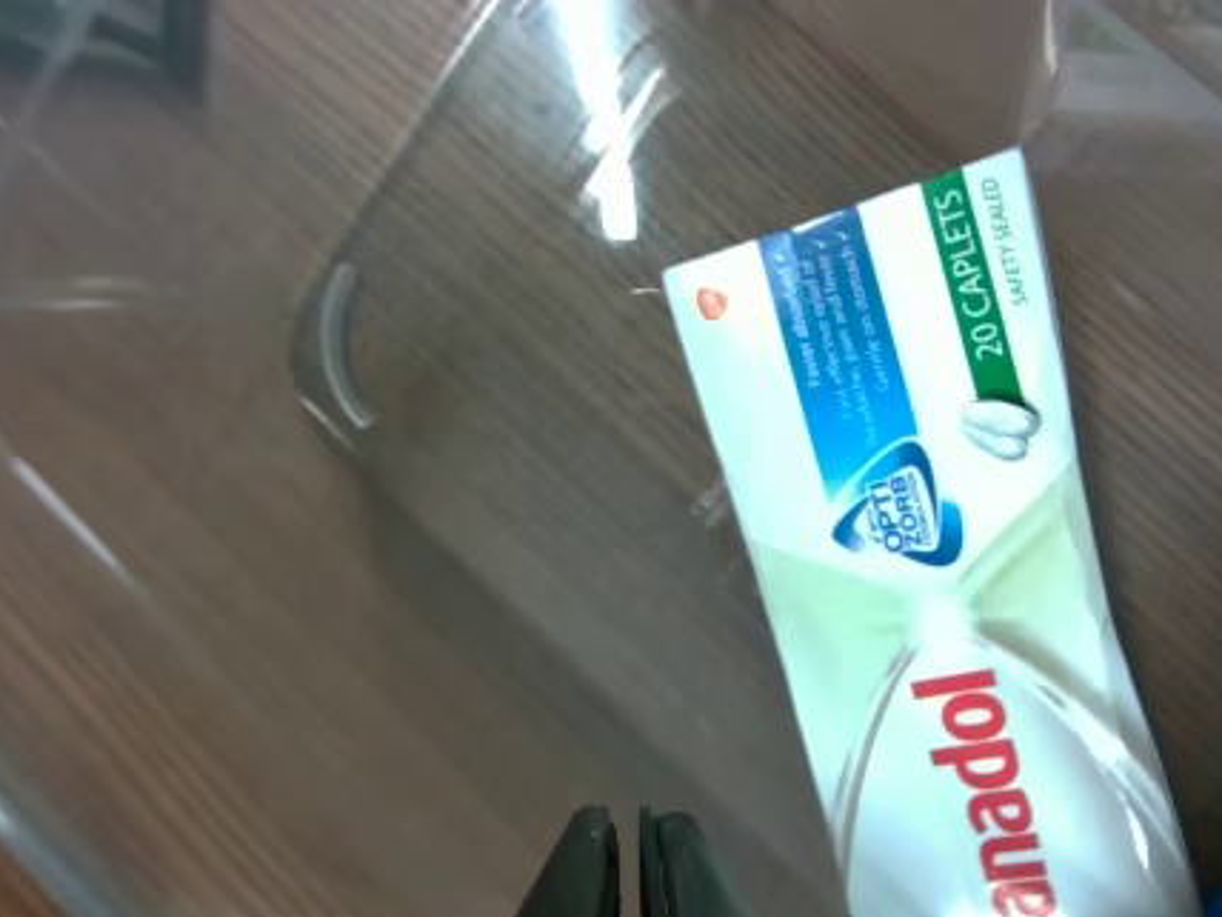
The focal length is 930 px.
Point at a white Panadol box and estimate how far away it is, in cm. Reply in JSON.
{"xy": [866, 324], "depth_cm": 12.8}
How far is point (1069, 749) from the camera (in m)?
0.129
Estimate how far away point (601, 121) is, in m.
0.165
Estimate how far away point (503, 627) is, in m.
0.185
